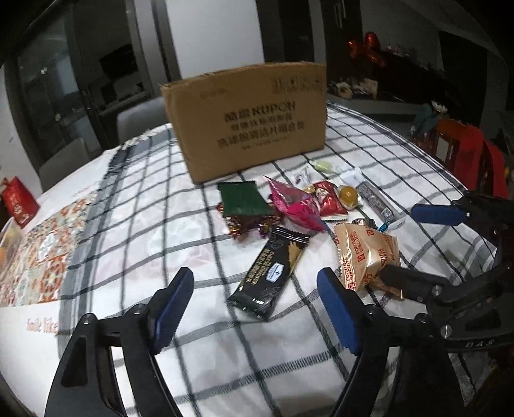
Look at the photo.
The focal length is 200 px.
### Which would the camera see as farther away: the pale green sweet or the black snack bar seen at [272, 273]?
That would be the pale green sweet.

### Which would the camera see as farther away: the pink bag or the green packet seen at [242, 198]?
That would be the green packet.

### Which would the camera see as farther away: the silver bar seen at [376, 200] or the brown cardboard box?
That would be the brown cardboard box.

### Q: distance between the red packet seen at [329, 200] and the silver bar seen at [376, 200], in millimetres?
approx 63 mm

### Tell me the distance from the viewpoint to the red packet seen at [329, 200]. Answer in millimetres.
I'd estimate 208 mm.

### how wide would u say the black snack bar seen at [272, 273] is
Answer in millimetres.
I'd estimate 34 mm.

